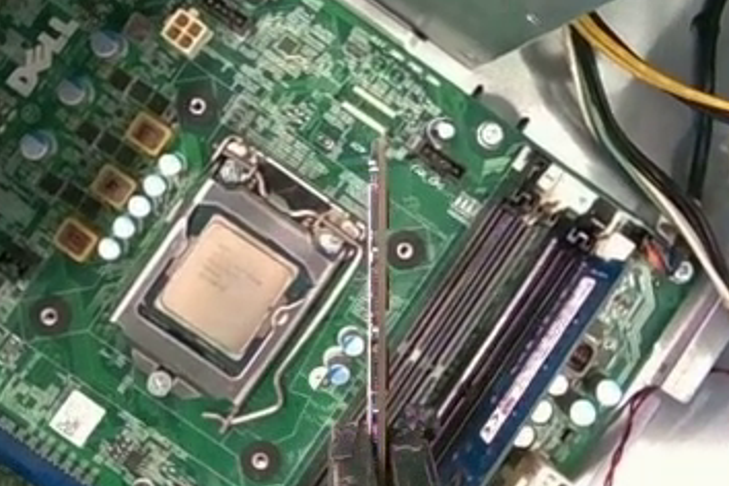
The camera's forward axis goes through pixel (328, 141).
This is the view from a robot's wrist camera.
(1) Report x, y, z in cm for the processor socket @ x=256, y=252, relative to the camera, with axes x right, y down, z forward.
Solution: [-2.1, 3.2, 23.5]
